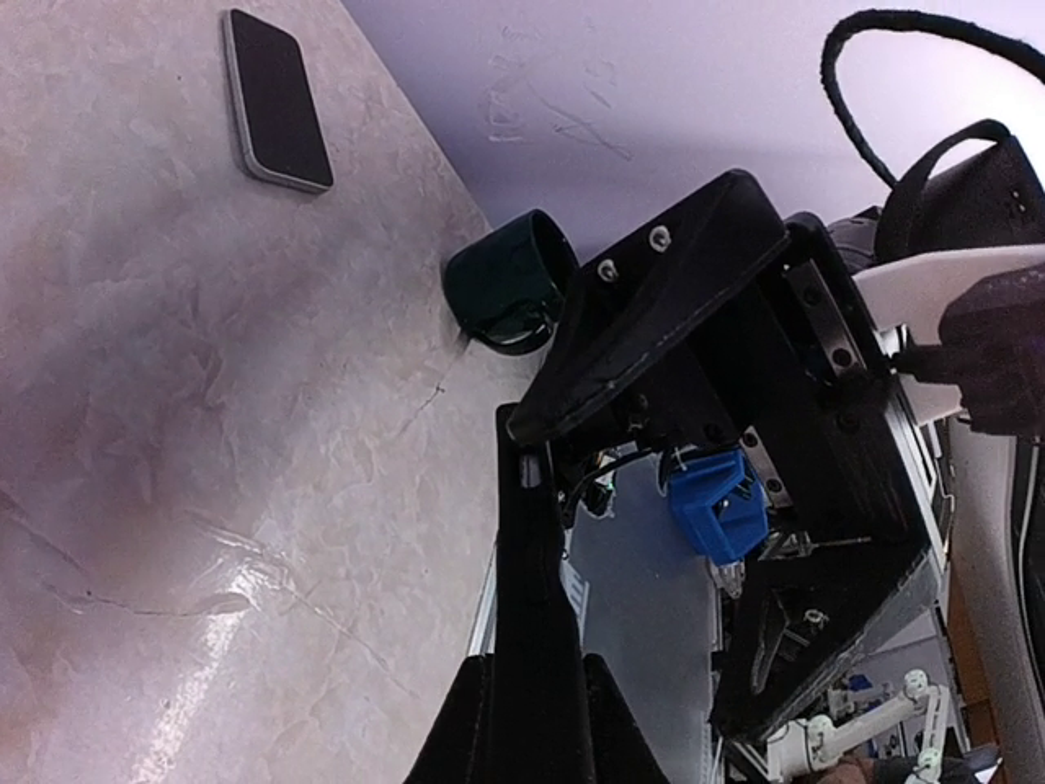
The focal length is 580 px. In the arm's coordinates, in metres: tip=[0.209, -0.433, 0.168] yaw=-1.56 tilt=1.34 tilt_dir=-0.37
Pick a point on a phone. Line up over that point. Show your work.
Phone: at (278, 121)
Going straight down, the gripper lands at: (155, 685)
Offset right in the image ≈ -0.054 m, ignoring height (the point only appears right of the landing spot because of the viewpoint)
Offset up in the image ≈ 0.308 m
Image right, in the arm's axes = (cos(yaw), sin(yaw)) = (cos(-1.56), sin(-1.56)) = (0.011, -1.000)
Image up, in the arm's axes = (-sin(yaw), cos(yaw)) = (1.000, 0.011)
Move = offset right × image right + offset up × image up = -0.054 × (0.011, -1.000) + 0.308 × (1.000, 0.011) = (0.307, 0.057) m
New position = tip + move = (0.209, -0.433) + (0.307, 0.057) = (0.516, -0.376) m
Length of the move = √(0.307² + 0.057²) = 0.312 m
Lined up to begin with (within 0.02 m)? 0.312 ≥ 0.02, so no
